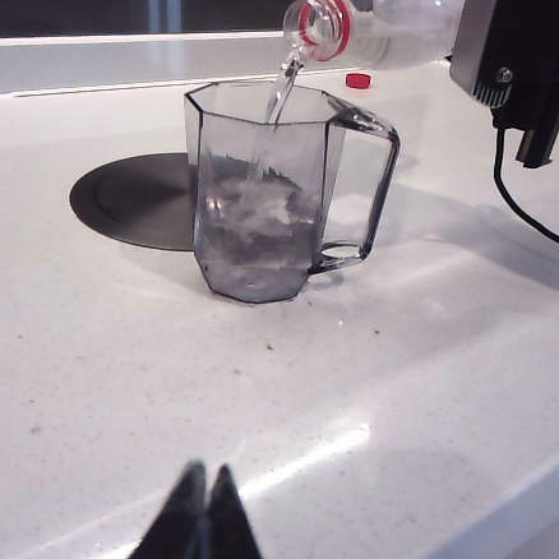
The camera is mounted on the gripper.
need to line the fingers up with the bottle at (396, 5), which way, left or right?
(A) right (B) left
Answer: A
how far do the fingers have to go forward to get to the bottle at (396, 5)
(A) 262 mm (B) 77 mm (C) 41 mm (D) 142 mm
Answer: A
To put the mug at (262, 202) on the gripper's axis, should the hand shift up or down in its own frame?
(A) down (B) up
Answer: A
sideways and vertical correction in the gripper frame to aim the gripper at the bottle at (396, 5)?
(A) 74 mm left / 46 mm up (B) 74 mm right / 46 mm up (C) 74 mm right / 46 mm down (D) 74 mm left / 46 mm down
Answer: B
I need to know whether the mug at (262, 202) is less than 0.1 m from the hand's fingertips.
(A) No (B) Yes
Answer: A
